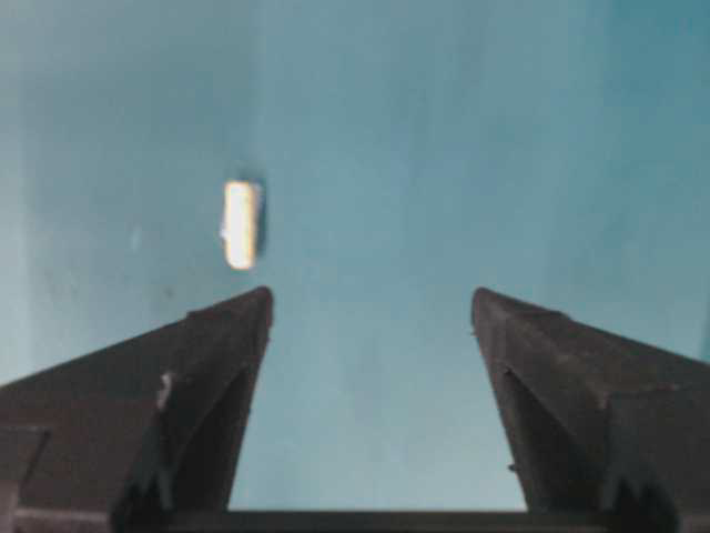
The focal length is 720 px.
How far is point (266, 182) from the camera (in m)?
0.222
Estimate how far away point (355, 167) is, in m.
0.224
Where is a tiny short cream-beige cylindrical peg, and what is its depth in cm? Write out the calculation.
Pixel: (241, 224)
Opposite edges: (238, 269), (242, 181)
Apparent size = √((242 - 238)² + (269 - 181)²) = 88 px
True size ≈ 2.7 cm
Depth = focal length × true size / apparent size = 720 × 2.7 / 88 = 22.1 cm
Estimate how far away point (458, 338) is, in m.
0.238
